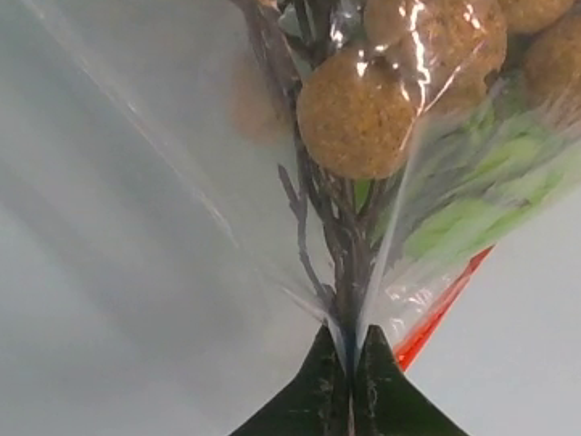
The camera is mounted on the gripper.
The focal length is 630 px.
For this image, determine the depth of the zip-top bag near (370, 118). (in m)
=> 0.11 m
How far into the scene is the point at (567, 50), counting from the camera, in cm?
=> 11 cm
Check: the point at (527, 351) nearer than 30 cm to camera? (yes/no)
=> Yes
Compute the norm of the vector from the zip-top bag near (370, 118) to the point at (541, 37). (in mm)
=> 37 mm
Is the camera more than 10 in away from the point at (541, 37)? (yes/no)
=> No
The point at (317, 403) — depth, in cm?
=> 10 cm
